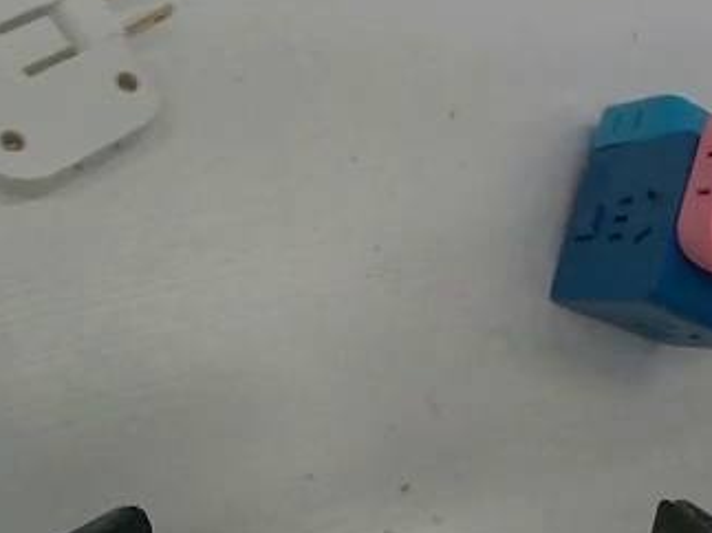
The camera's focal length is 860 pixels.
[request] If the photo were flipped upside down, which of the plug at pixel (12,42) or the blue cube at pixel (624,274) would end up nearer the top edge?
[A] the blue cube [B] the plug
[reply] A
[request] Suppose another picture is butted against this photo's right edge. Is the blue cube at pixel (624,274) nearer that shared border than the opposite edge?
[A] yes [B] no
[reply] A
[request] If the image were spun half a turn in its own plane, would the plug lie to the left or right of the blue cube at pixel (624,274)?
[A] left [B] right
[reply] B
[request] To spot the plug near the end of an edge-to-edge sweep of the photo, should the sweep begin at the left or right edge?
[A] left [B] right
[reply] B
